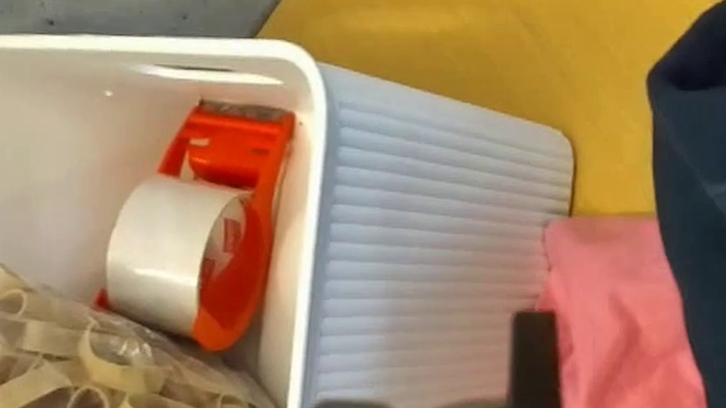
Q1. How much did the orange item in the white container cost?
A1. Can't tell from the photo.

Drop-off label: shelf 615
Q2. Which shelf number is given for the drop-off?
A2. Shelf 615

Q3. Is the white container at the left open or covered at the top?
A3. It is open at the top.

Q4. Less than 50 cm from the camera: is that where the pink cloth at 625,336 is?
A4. Yep.

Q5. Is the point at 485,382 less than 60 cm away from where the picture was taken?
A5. Yep.

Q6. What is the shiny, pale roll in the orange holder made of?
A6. Tape

